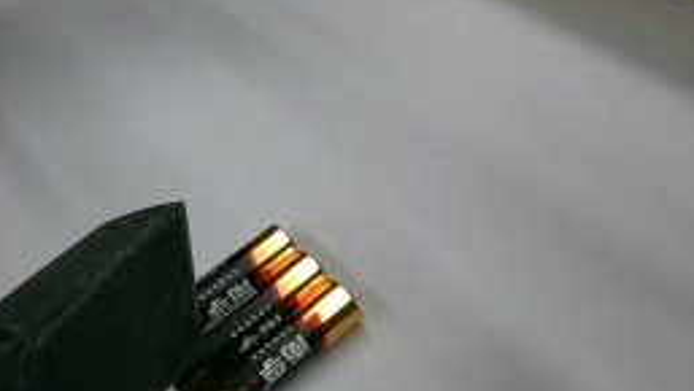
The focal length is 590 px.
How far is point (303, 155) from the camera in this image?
0.215m

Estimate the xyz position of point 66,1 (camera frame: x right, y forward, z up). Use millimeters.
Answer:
(-141, 314, 99)

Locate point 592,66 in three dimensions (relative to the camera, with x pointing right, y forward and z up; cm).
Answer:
(9.5, 21.6, 5.0)

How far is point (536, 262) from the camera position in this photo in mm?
170

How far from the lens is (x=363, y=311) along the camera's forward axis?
0.563ft

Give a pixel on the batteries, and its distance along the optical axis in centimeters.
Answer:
(263, 319), 16.8 centimeters

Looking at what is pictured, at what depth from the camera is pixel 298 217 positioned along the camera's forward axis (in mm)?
198

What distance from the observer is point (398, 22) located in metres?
0.255

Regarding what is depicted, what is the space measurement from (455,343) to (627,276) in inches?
2.12

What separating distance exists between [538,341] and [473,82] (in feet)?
0.354

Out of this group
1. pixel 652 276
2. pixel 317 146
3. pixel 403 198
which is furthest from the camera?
pixel 317 146

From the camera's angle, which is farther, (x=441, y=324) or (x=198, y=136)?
(x=198, y=136)

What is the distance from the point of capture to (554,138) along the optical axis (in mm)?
198

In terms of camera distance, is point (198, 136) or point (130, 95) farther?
point (130, 95)

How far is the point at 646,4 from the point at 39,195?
251mm

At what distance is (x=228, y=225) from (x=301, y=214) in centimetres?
2.5

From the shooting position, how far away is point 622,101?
203 millimetres

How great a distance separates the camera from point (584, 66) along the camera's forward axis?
217 millimetres
